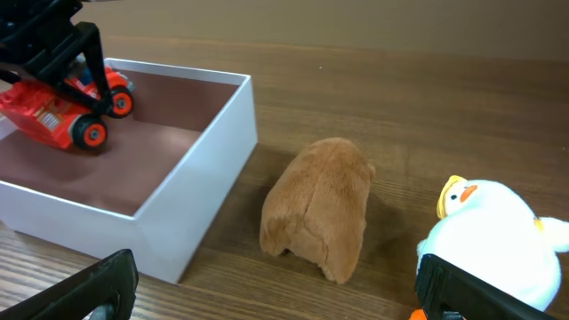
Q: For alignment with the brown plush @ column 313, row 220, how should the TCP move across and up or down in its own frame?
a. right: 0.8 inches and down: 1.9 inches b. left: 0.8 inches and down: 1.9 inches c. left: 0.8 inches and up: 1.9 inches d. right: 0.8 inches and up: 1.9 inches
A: a
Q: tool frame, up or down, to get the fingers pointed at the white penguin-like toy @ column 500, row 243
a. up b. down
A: b
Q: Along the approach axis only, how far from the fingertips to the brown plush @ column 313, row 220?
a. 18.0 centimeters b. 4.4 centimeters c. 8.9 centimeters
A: c
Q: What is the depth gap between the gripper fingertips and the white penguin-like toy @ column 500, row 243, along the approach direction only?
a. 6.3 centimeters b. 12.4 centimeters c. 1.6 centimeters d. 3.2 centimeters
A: a
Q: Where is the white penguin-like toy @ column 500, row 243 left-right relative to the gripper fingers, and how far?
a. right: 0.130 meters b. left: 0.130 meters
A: a
